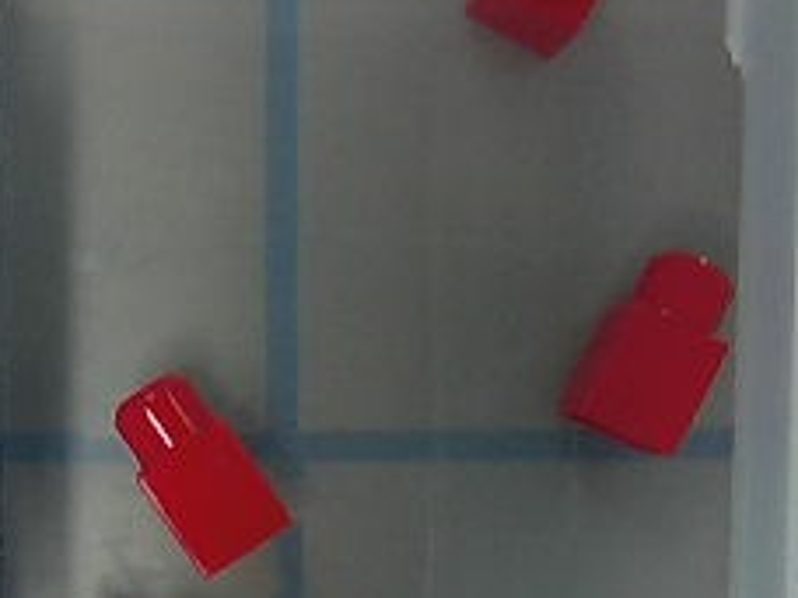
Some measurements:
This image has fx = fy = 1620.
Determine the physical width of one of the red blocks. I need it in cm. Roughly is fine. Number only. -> 3
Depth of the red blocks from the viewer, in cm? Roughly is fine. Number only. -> 47
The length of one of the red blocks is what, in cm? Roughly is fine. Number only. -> 6
